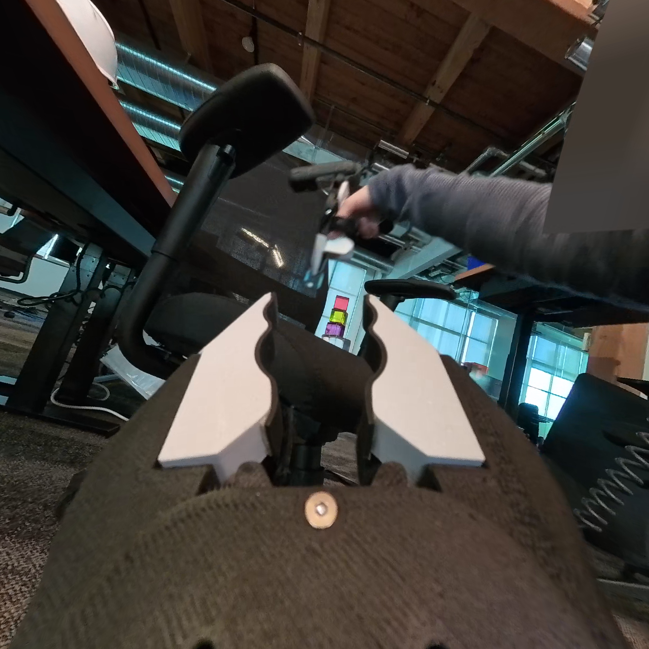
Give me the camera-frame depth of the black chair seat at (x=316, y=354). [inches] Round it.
9 inches
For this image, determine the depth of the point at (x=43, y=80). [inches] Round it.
12 inches
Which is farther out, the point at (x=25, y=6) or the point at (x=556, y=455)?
The point at (x=556, y=455)
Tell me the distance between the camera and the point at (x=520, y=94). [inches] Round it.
104 inches
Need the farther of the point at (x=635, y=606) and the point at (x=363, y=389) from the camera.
The point at (x=635, y=606)
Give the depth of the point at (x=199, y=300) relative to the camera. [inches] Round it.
12 inches
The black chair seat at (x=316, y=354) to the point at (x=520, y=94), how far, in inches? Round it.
150 inches
